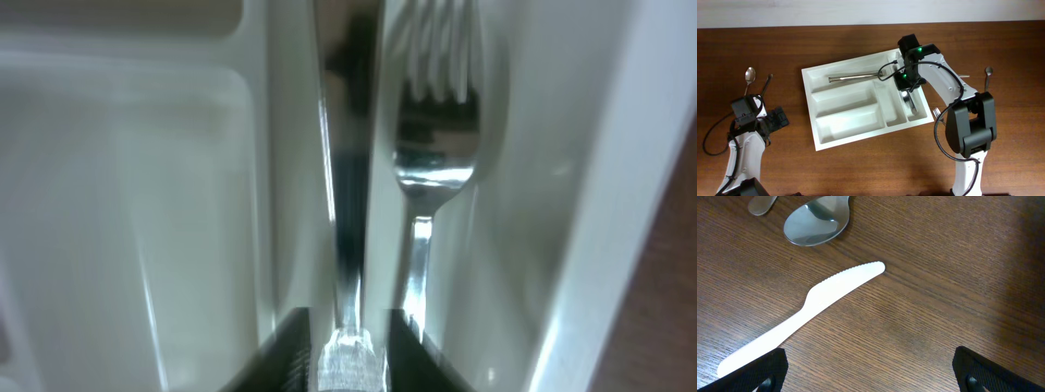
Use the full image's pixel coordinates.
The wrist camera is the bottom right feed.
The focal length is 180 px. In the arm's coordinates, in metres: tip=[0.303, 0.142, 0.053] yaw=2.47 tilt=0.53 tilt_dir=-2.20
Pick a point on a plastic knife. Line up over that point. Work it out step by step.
Plastic knife: pixel (806, 313)
Going straight down, the gripper lands at: (872, 336)
Gap right in the picture ≈ -0.061 m
Gap up in the picture ≈ 0.020 m
Picture right, in the arm's axes = (cos(yaw), sin(yaw)) = (cos(2.47), sin(2.47)) = (-0.783, 0.622)
Picture up, in the arm's axes = (-sin(yaw), cos(yaw)) = (-0.622, -0.783)
Move = gap right × picture right + gap up × picture up = -0.061 × (-0.783, 0.622) + 0.020 × (-0.622, -0.783) = (0.035, -0.054) m
New position = tip + move = (0.303, 0.142) + (0.035, -0.054) = (0.338, 0.088) m
Length of the move = √(0.035² + (-0.054)²) = 0.064 m
Lined up before moving (within 0.02 m)? 0.064 ≥ 0.02, so no
